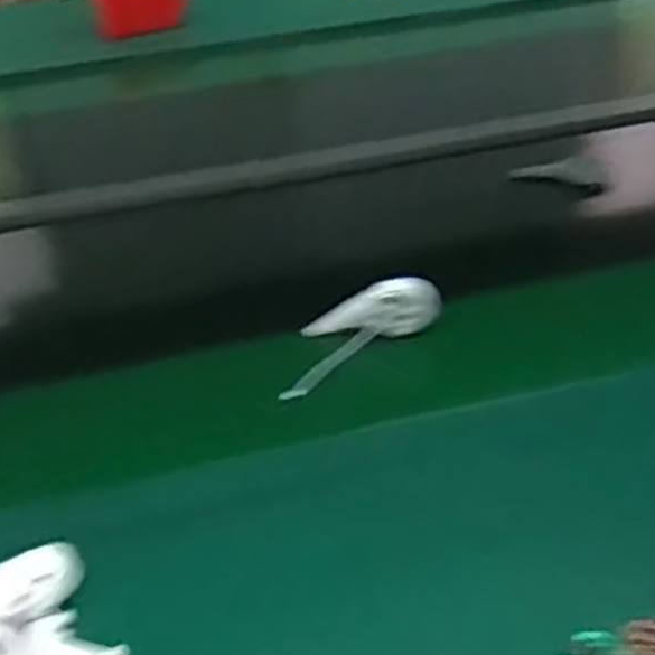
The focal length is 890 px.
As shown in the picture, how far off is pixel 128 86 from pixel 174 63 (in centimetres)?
9.7

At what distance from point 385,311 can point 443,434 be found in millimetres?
108

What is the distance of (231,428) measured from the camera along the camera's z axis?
0.73 meters

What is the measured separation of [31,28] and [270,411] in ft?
3.66

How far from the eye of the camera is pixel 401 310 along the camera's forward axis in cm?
67.2

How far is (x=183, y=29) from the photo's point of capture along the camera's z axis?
4.658ft

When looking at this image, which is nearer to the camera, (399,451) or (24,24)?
(399,451)

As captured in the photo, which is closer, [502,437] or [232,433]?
[502,437]

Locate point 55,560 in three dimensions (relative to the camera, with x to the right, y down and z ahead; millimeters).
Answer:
(-158, 136, 525)

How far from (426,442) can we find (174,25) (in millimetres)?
1030

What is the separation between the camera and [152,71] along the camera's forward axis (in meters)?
1.45

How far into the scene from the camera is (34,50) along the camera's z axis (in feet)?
5.21

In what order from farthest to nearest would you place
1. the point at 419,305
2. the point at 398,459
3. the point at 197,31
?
the point at 197,31 → the point at 419,305 → the point at 398,459

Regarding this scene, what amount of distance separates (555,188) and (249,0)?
75.0 cm

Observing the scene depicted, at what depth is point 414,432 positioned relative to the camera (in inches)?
24.15

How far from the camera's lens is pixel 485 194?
1.24 m

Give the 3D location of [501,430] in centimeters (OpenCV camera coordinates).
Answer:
(12.2, 7.3, 62.3)

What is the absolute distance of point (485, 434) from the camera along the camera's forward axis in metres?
0.62

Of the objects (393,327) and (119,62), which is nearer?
(393,327)

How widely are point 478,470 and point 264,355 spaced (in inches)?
7.83

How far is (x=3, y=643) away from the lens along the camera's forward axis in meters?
0.47

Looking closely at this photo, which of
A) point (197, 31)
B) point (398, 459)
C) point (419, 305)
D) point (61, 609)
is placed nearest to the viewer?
point (61, 609)

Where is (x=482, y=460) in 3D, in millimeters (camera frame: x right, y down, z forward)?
(109, 94, 623)
